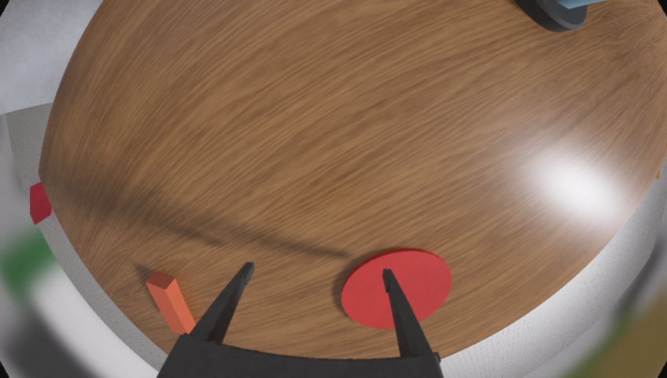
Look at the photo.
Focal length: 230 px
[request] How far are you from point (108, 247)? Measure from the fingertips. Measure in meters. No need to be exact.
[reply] 0.25 m from the fingertips.
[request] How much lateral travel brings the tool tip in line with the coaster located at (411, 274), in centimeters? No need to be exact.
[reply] Approximately 7 cm right.
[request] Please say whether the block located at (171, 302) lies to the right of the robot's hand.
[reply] No.
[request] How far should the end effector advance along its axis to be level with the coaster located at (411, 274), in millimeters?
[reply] Roughly 8 mm ahead of the tips.
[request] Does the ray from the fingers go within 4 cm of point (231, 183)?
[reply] No.
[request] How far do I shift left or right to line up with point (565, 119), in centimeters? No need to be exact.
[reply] 18 cm right, roughly.
